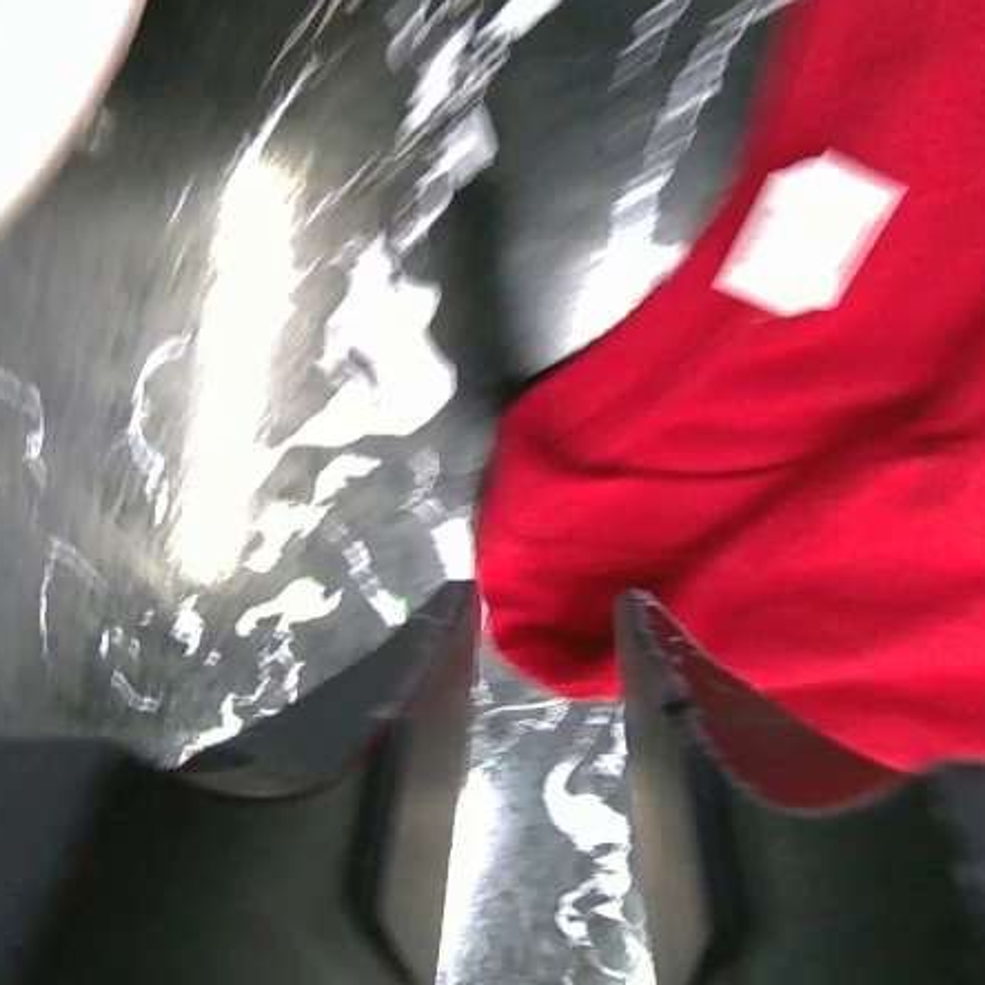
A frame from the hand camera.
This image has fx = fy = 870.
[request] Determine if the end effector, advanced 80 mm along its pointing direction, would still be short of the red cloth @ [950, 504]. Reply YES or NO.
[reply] NO
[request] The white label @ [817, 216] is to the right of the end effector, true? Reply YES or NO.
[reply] YES
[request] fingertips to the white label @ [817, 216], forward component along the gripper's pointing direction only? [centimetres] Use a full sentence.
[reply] The remaining forward travel before the fingers are even with the white label @ [817, 216] is 7.4 cm.
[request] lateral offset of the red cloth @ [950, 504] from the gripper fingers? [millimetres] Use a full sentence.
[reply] Measured sideways from the fingers, the position of the red cloth @ [950, 504] is 92 mm to the right.
